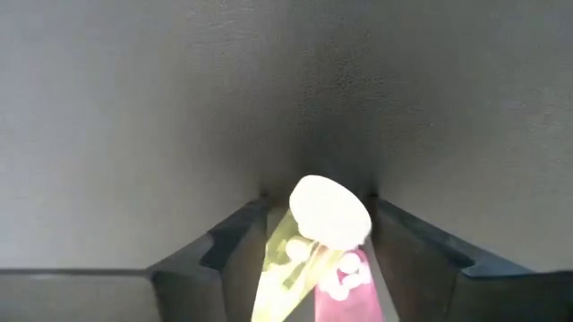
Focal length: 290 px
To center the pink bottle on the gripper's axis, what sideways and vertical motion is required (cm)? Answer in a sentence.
In its own frame, the gripper should go toward the pink bottle by 0.8 centimeters to the right and 1.6 centimeters down.
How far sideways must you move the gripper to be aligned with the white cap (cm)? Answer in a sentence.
To be in line with the white cap, the fingertips should slide 0.4 centimeters to the right.
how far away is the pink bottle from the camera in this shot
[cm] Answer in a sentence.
The pink bottle sits 9.0 centimeters from the camera.
